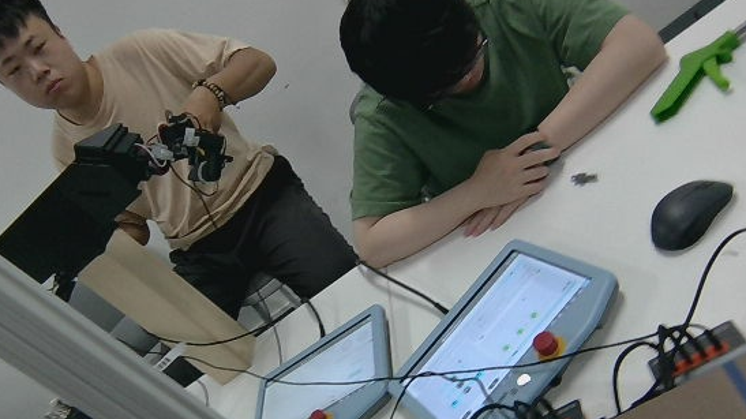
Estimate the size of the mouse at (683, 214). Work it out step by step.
Real span ≈ 10.1 cm
Edge pixels: (658, 247), (710, 181)
Span in pixels = √((710 - 658)² + (247 - 181)²) = 84 px
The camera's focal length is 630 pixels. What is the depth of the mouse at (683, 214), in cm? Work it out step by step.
Distance from the camera = focal length × real span / span in pixels = 630 × 10.1 / 84 = 75.8 cm
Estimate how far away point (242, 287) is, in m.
1.706
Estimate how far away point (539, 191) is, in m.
1.035
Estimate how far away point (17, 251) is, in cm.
120.8
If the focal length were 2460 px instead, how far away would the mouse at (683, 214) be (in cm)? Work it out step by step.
Distance from the camera = focal length × real span / span in pixels = 2460 × 10.1 / 84 = 295.8 cm
